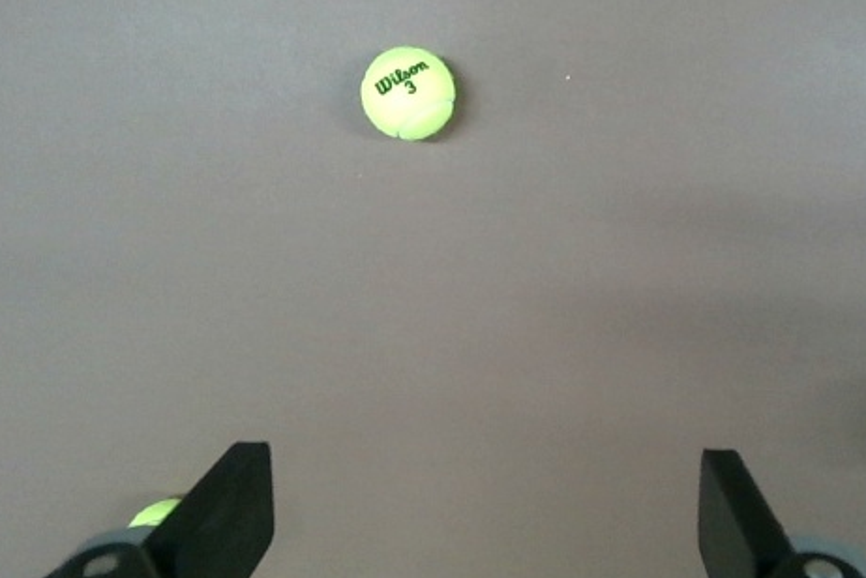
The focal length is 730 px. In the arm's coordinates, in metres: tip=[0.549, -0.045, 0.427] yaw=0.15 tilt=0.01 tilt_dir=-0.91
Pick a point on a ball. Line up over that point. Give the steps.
Ball: pixel (407, 92)
Where the gripper would land: (517, 237)
Error right in the picture ≈ -0.075 m
Error up in the picture ≈ 0.114 m
Picture right, in the arm's axes = (cos(yaw), sin(yaw)) = (cos(0.15), sin(0.15)) = (0.989, 0.149)
Picture up, in the arm's axes = (-sin(yaw), cos(yaw)) = (-0.149, 0.989)
Move = error right × picture right + error up × picture up = -0.075 × (0.989, 0.149) + 0.114 × (-0.149, 0.989) = (-0.091, 0.102) m
New position = tip + move = (0.549, -0.045) + (-0.091, 0.102) = (0.458, 0.057) m
Length of the move = √((-0.091)² + 0.102²) = 0.137 m
Lined up already (within 0.02 m)? 0.137 ≥ 0.02, so no
